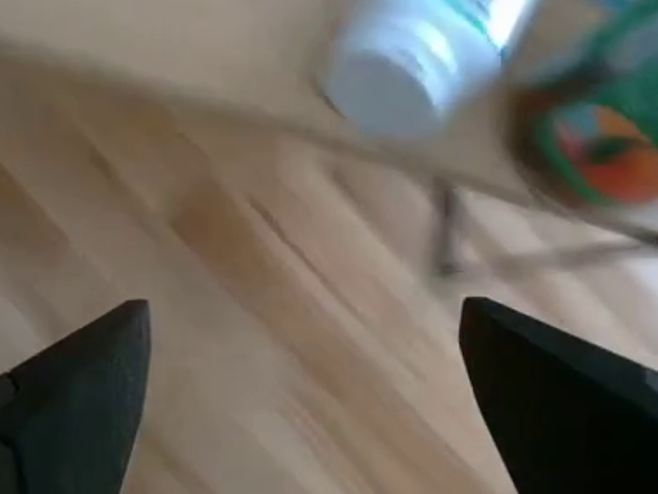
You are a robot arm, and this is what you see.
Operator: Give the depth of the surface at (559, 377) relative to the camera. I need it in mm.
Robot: 82 mm or so.
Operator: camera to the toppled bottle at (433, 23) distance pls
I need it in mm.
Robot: Depth: 167 mm.
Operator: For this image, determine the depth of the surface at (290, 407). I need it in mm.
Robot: 316 mm from the camera.
